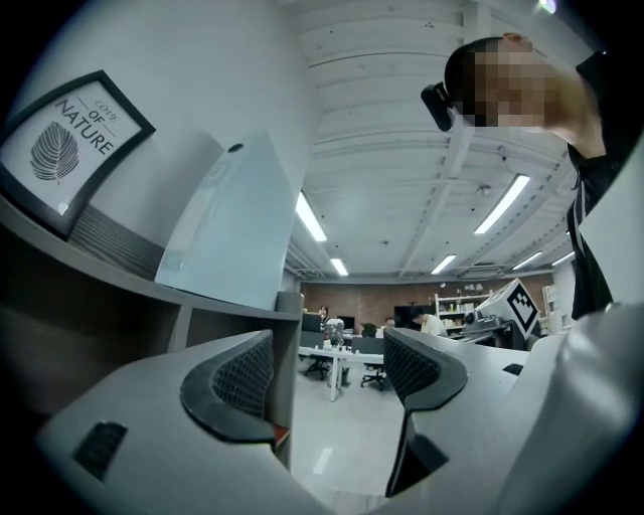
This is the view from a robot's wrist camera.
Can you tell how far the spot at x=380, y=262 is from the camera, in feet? 13.6 feet
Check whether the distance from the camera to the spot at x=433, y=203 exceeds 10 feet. no
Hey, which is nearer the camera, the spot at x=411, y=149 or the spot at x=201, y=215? the spot at x=201, y=215
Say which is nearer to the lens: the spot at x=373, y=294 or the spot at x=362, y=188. the spot at x=362, y=188
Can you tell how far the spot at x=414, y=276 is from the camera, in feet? 14.1 feet
